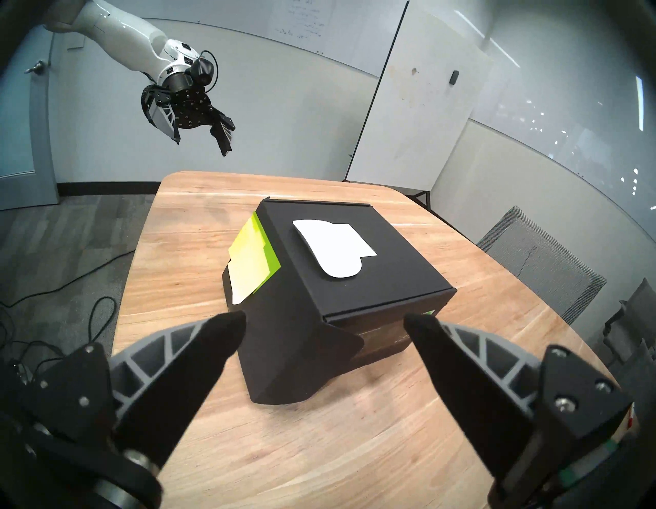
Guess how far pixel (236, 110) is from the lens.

171.4 centimetres

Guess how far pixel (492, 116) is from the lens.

224.1 centimetres

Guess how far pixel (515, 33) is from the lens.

182.4 centimetres

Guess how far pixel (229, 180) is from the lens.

72.4 centimetres

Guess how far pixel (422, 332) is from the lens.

9.3 centimetres

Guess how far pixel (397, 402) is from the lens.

33.2 centimetres

